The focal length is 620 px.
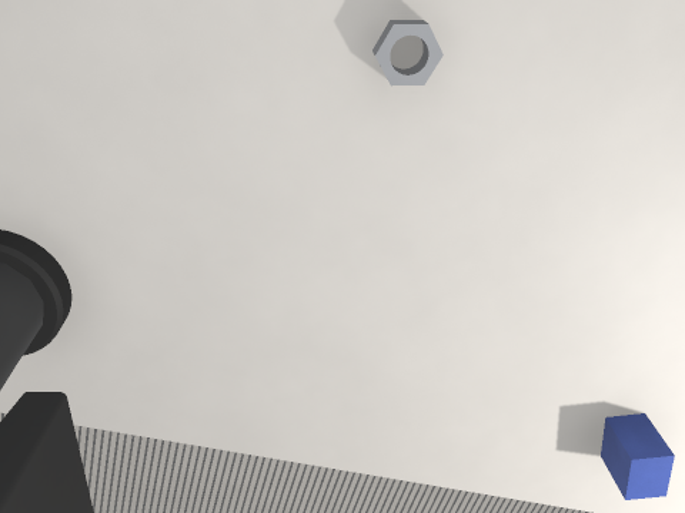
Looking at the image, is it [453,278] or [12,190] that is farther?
[453,278]

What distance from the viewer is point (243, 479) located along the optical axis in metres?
1.353

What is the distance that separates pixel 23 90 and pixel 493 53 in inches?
10.60

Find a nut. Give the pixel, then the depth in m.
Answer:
(421, 66), 0.342 m

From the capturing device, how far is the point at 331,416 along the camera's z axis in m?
0.475

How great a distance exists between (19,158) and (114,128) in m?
0.063

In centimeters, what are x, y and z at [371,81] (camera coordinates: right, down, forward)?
(1.7, -10.1, 35.6)

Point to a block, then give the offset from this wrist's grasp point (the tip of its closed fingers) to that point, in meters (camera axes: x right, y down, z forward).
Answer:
(637, 456), offset (0.205, 0.120, 0.378)

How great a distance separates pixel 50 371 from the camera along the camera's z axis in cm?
44.1

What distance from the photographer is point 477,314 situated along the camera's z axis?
1.433 feet

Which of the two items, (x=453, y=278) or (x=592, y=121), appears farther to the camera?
(x=453, y=278)

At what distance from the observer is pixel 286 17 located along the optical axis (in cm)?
33.7

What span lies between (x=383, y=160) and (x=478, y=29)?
3.57 inches

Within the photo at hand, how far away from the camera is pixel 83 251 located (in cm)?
39.7

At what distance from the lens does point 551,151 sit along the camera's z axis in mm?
383

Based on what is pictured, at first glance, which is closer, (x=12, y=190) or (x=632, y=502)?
(x=12, y=190)

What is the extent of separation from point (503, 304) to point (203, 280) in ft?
0.681

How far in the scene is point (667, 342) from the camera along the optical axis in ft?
1.501

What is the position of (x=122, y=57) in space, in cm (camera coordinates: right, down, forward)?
(-12.4, -11.2, 34.1)
